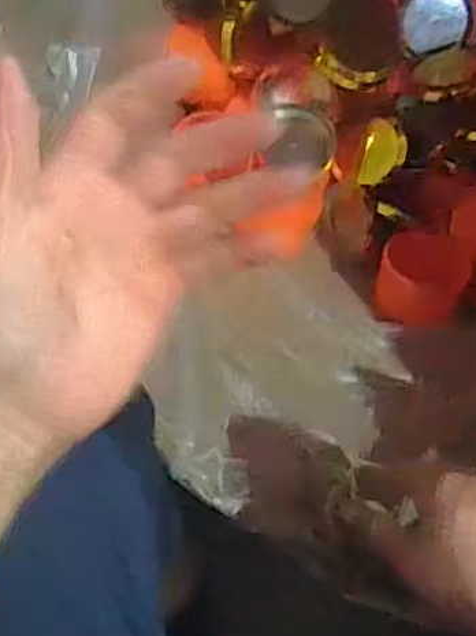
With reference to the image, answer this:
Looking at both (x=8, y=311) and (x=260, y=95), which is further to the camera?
(x=260, y=95)

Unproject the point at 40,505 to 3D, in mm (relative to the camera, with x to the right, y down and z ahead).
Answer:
(-101, 96, 394)

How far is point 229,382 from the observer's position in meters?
0.64

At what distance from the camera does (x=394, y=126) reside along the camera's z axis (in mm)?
820

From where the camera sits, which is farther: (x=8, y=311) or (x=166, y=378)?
(x=166, y=378)

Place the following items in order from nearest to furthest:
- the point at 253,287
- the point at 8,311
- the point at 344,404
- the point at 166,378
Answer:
the point at 8,311 < the point at 166,378 < the point at 344,404 < the point at 253,287

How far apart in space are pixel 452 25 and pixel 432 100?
0.308 ft

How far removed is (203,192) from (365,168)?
0.59 meters

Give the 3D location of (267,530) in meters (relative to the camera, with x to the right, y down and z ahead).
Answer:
(0.022, 0.161, 0.594)

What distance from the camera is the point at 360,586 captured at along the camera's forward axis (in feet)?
1.82

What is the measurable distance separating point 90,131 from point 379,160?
1.988 feet

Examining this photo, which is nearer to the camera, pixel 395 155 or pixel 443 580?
pixel 443 580

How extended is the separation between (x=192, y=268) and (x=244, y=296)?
1.474ft

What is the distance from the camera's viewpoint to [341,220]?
2.837 feet

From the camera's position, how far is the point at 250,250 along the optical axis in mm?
327

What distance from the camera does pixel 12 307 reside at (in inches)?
10.23

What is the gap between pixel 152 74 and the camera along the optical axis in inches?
11.92

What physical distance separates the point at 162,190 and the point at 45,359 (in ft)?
0.29

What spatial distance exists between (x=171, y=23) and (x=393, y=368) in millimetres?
406

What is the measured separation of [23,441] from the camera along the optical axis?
0.27 meters

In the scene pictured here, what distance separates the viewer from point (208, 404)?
1.981 ft

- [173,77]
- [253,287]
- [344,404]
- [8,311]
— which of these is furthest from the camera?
[253,287]

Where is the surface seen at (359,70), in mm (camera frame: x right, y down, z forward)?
(129, -265, 829)
